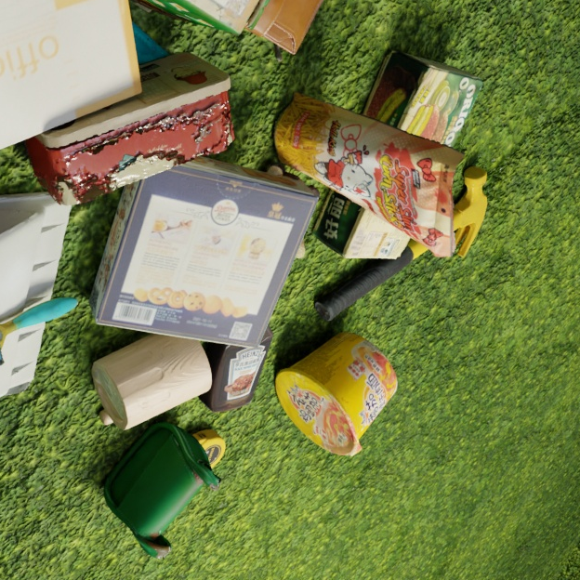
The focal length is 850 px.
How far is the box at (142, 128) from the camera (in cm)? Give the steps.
Edge pixels: (30, 163), (229, 89)
Real span ≈ 18.0 cm
Span in the image = √((229 − 30)² + (163 − 89)²) = 212 px
Depth = focal length × real span / span in the image = 850 × 18.0 / 212 = 72.2 cm
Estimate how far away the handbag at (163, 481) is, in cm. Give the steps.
Edge pixels: (216, 433), (136, 539)
Real span ≈ 15.6 cm
Span in the image = √((216 − 136)² + (539 − 433)²) = 133 px
Depth = focal length × real span / span in the image = 850 × 15.6 / 133 = 99.7 cm
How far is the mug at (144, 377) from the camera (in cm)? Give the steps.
Edge pixels: (100, 414), (209, 362)
Real span ≈ 13.2 cm
Span in the image = √((209 − 100)² + (414 − 362)²) = 121 px
Depth = focal length × real span / span in the image = 850 × 13.2 / 121 = 92.7 cm
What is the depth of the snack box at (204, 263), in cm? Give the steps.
Edge pixels: (109, 231), (288, 272)
Real span ≈ 18.2 cm
Span in the image = √((288 − 109)² + (272 − 231)²) = 184 px
Depth = focal length × real span / span in the image = 850 × 18.2 / 184 = 84.1 cm
